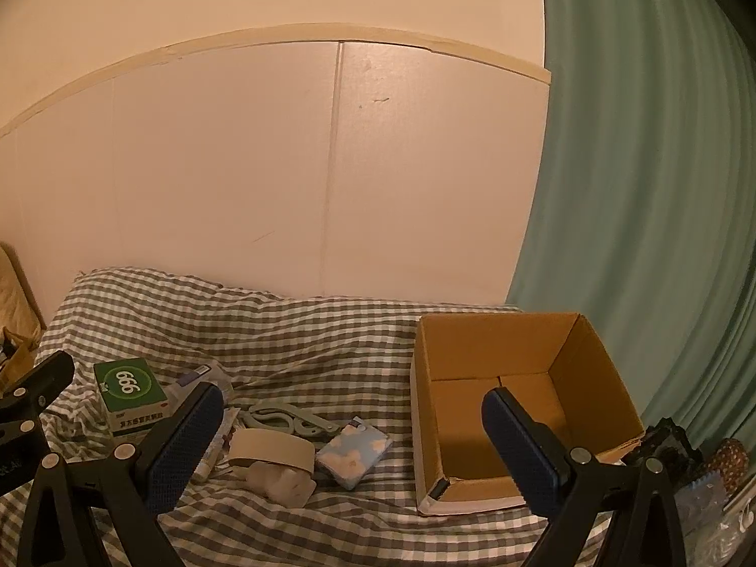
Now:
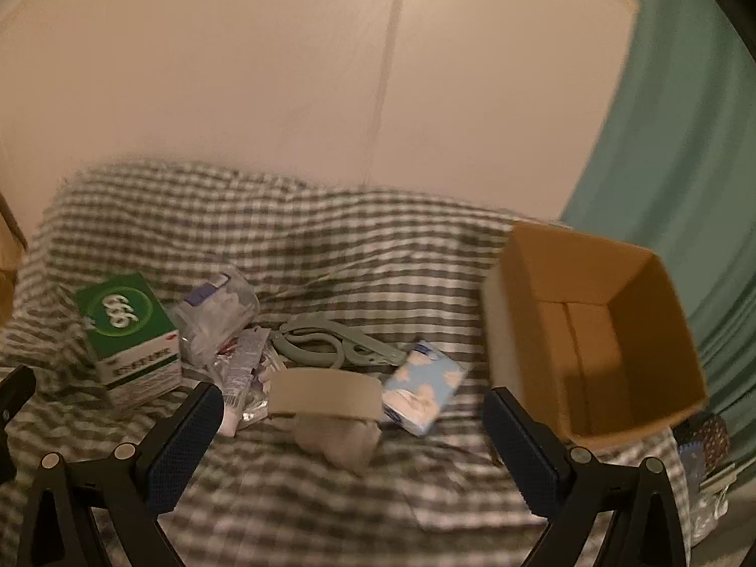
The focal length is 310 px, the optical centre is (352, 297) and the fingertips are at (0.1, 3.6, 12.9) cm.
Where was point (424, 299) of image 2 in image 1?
[362, 386]
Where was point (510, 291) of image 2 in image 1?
[417, 375]
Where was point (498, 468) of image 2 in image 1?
[421, 518]
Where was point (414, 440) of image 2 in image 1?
[346, 492]
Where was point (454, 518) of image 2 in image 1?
[366, 549]
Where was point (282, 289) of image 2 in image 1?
[252, 380]
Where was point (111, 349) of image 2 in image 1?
[119, 407]
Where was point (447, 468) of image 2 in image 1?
[367, 512]
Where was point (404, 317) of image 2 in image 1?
[345, 400]
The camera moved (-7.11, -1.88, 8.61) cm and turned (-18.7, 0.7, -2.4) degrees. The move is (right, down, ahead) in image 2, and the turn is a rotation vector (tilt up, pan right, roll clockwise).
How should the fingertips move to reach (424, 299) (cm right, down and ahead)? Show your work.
Match in image 1: (362, 386)
Lens distortion: small
Corrected for the turn = (362, 386) rotated by (18.7, -0.7, 2.4) degrees = (356, 283)
Disparity in x = 356 - 424 = -68 px
Pixels from centre = 356 - 352 = 4 px
Depth = (focal length * move right - pixels from centre * move ahead) / disparity = (310 * (-7.11) - 4 * 8.61) / (-68) = (-2204.1 - 34.44) / (-68) = -2238.54 / (-68) = 32.9 cm
Right of the camera ≈ 7.8 cm
Down from the camera ≈ 0.3 cm
Offset = (right, down, depth) - fingertips = (7.8, 0.3, 32.9) - (0.1, 3.6, 12.9) = (7.7, -3.3, 20.0) cm
Between the fingers? no
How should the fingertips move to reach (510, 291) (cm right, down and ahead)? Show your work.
Match in image 1: (417, 375)
Lens distortion: too large to triangulate
Depth by eye ≈ 24.5 cm
Right of the camera ≈ 13.8 cm
Down from the camera ≈ -0.5 cm
Offset = (right, down, depth) - fingertips = (13.8, -0.5, 24.5) - (0.1, 3.6, 12.9) = (13.7, -4.1, 11.6) cm
Between the fingers? no
